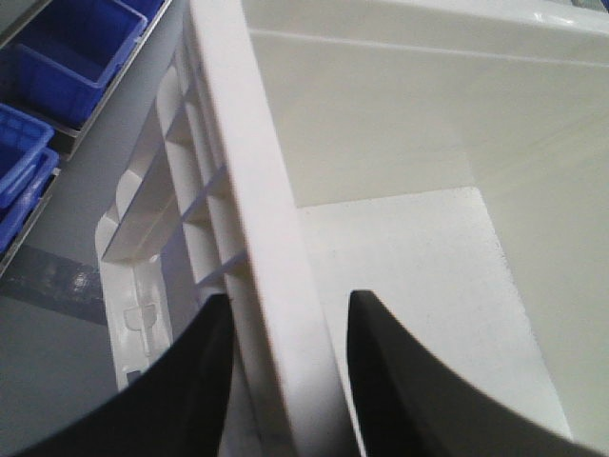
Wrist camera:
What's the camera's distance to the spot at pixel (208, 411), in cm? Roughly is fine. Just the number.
7
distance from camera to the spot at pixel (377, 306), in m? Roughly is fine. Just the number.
0.11
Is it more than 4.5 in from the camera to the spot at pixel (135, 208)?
yes
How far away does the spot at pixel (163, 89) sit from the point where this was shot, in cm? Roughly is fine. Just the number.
19
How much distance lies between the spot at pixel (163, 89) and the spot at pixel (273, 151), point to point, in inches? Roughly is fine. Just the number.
3
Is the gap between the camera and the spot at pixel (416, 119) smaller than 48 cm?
yes
